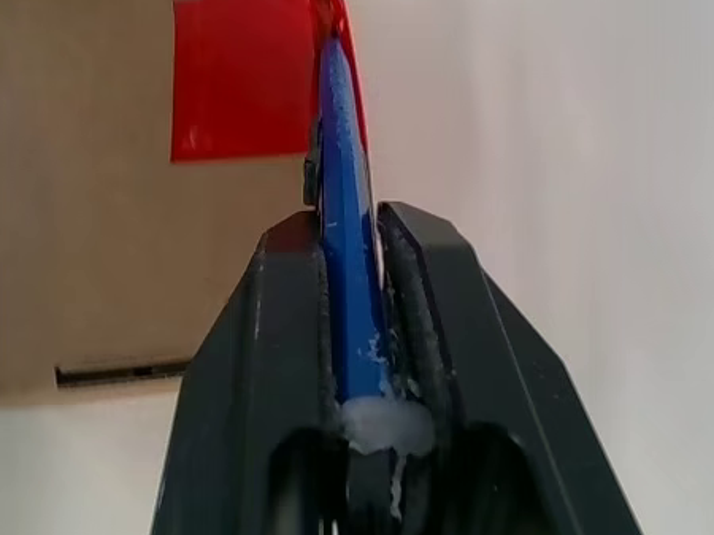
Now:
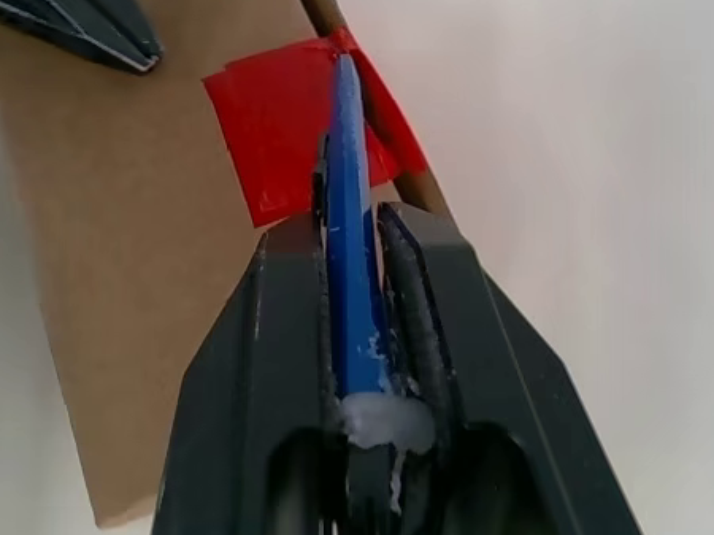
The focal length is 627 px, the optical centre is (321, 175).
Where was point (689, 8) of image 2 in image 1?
out of view
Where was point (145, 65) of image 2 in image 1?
out of view
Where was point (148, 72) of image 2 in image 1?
out of view
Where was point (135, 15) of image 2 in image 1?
out of view
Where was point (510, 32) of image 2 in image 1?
out of view
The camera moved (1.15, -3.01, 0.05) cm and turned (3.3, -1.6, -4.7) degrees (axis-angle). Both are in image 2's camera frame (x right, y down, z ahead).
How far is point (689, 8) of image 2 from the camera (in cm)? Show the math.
In image 1: out of view, so can't triangulate
Depth ~ 26.3 cm
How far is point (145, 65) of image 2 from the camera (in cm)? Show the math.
In image 1: out of view, so can't triangulate
Depth ~ 16.2 cm
